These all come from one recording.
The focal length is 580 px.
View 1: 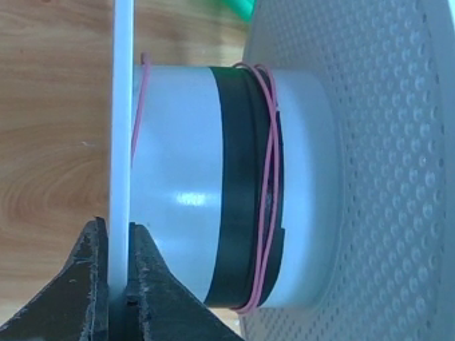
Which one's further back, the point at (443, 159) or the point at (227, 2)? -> the point at (227, 2)
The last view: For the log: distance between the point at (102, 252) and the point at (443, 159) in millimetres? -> about 69 millimetres
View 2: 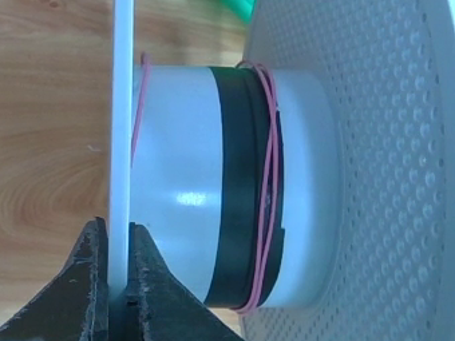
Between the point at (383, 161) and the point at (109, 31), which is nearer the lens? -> the point at (383, 161)
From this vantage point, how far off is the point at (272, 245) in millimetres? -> about 163 millimetres
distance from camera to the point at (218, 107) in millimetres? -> about 167 millimetres
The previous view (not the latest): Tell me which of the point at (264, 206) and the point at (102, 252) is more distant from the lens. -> the point at (264, 206)
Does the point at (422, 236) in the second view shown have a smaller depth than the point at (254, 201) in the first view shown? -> yes
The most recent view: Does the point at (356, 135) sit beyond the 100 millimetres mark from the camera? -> yes
